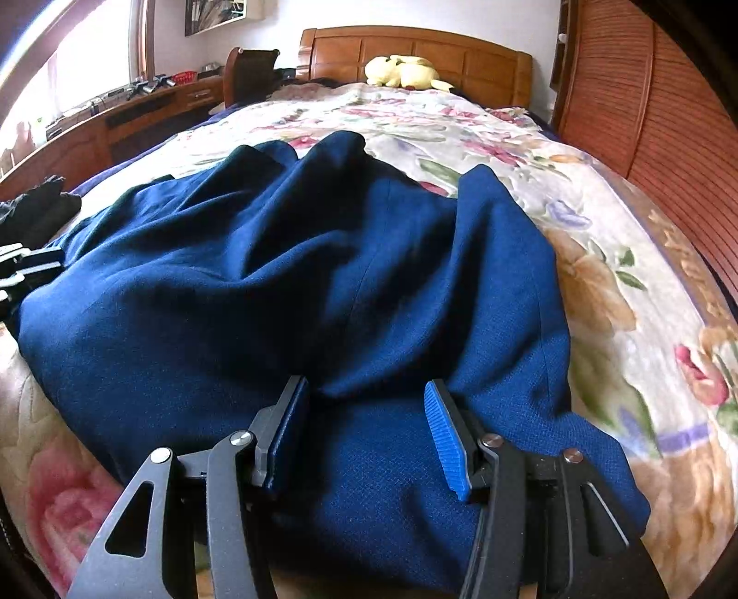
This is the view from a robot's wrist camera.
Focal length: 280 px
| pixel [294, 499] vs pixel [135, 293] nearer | Pixel [294, 499] |
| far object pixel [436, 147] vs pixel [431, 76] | Pixel [431, 76] |
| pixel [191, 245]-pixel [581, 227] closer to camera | Pixel [191, 245] |
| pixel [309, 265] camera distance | 15.6 cm |
